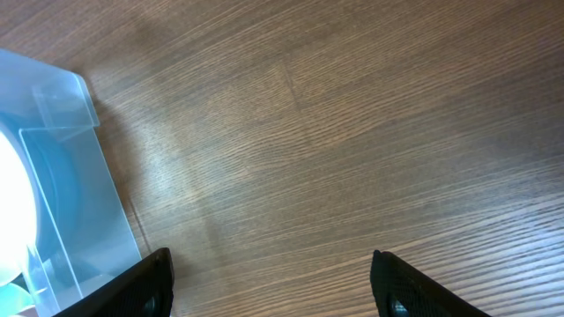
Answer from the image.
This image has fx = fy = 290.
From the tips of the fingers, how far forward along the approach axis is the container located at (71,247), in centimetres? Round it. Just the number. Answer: 12
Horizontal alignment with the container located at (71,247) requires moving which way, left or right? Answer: left
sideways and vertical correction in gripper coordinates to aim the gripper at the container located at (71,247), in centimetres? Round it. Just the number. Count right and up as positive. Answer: [-18, -10]
